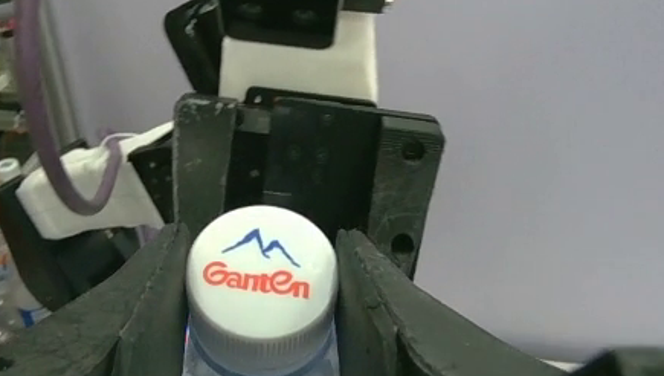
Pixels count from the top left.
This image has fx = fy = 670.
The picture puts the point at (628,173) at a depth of 703 mm.
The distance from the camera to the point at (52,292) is 544 mm.
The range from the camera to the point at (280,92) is 246 mm.
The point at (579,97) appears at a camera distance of 658 mm.
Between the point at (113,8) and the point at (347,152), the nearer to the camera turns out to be the point at (347,152).
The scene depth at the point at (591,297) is 810 mm.
